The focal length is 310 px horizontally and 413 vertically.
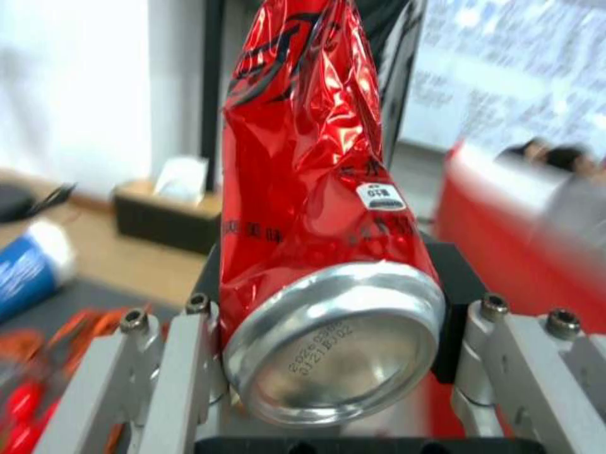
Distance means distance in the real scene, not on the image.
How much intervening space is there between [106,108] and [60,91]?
4.38 inches

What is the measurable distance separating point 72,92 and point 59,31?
0.09 meters

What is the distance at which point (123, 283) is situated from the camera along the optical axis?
1.965 feet

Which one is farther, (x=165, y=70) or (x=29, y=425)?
(x=165, y=70)

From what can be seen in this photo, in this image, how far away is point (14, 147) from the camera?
0.75 m

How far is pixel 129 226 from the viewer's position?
669mm

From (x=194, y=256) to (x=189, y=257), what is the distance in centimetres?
1.6

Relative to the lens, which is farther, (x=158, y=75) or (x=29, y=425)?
(x=158, y=75)

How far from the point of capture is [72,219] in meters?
0.74

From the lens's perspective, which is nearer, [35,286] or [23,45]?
[35,286]

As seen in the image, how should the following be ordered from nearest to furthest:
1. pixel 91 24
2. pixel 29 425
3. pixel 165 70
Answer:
pixel 29 425, pixel 91 24, pixel 165 70

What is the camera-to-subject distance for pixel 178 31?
824 millimetres

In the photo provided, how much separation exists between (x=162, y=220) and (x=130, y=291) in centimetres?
13.1

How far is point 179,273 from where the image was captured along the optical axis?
2.174 ft

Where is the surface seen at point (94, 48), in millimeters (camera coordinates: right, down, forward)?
(-456, -299, 665)

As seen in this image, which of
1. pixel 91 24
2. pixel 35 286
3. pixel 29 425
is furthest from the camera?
pixel 91 24

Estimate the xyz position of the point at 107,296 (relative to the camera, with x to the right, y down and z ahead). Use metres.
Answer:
(-0.354, 0.091, 0.554)

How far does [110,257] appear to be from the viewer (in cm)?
65.3

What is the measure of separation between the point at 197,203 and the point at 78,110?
328 mm

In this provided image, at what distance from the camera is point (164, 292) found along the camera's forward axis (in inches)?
23.59

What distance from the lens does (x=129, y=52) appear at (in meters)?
0.66

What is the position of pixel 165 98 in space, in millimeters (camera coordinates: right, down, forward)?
(-369, -267, 821)

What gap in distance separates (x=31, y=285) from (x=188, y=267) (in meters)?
0.27
